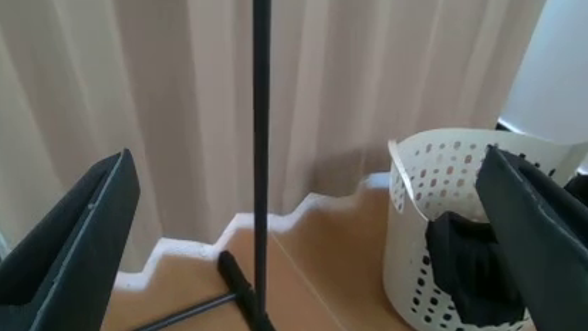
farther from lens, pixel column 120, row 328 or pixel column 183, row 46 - pixel column 120, row 328
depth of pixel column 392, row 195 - 868 millimetres
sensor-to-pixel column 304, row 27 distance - 903 millimetres
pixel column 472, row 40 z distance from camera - 1199 millimetres
